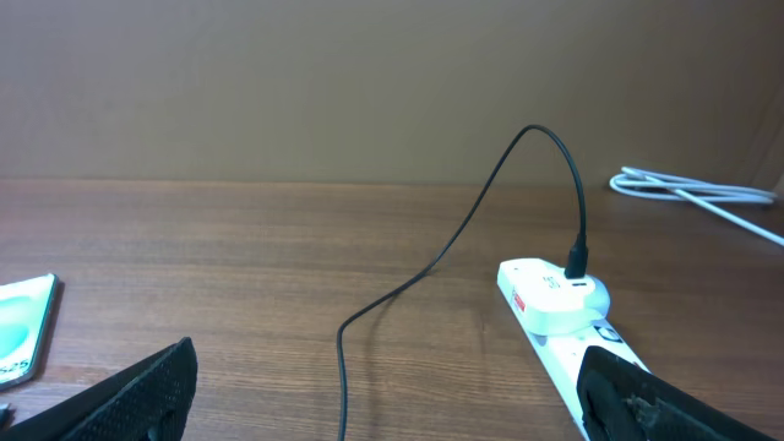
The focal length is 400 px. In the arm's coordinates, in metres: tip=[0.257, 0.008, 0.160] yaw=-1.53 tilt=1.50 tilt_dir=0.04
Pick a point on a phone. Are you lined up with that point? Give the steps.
Phone: pixel (25, 330)
Where the gripper would land if lowered vertically: below the image
Gap right in the image ≈ -0.306 m
Gap up in the image ≈ 0.180 m
Image right, in the arm's axes = (cos(yaw), sin(yaw)) = (cos(-1.53), sin(-1.53)) = (0.041, -0.999)
Image up, in the arm's axes = (-sin(yaw), cos(yaw)) = (0.999, 0.041)
Move = gap right × image right + gap up × image up = -0.306 × (0.041, -0.999) + 0.180 × (0.999, 0.041) = (0.167, 0.313) m
Target = tip + move = (0.257, 0.008) + (0.167, 0.313) = (0.424, 0.321) m
Length of the move = √(0.167² + 0.313²) = 0.355 m
Lined up (within 0.02 m)? 0.355 ≥ 0.02, so no
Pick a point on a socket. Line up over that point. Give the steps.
Socket: pixel (555, 301)
Where the gripper would land if lowered vertically: below the image
Gap right in the image ≈ 0.126 m
Gap up in the image ≈ 0.165 m
Image right, in the arm's axes = (cos(yaw), sin(yaw)) = (cos(-1.53), sin(-1.53)) = (0.041, -0.999)
Image up, in the arm's axes = (-sin(yaw), cos(yaw)) = (0.999, 0.041)
Move = gap right × image right + gap up × image up = 0.126 × (0.041, -0.999) + 0.165 × (0.999, 0.041) = (0.170, -0.119) m
Target = tip + move = (0.257, 0.008) + (0.170, -0.119) = (0.427, -0.111) m
Length of the move = √(0.170² + (-0.119)²) = 0.208 m
Lined up before moving (within 0.02 m)? 0.208 ≥ 0.02, so no
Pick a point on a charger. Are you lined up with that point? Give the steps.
Charger: pixel (342, 380)
Where the gripper would land if lowered vertically: below the image
Gap right in the image ≈ -0.034 m
Gap up in the image ≈ 0.134 m
Image right, in the arm's axes = (cos(yaw), sin(yaw)) = (cos(-1.53), sin(-1.53)) = (0.041, -0.999)
Image up, in the arm's axes = (-sin(yaw), cos(yaw)) = (0.999, 0.041)
Move = gap right × image right + gap up × image up = -0.034 × (0.041, -0.999) + 0.134 × (0.999, 0.041) = (0.132, 0.039) m
Target = tip + move = (0.257, 0.008) + (0.132, 0.039) = (0.389, 0.047) m
Length of the move = √(0.132² + 0.039²) = 0.138 m
Lined up (within 0.02 m)? 0.138 ≥ 0.02, so no
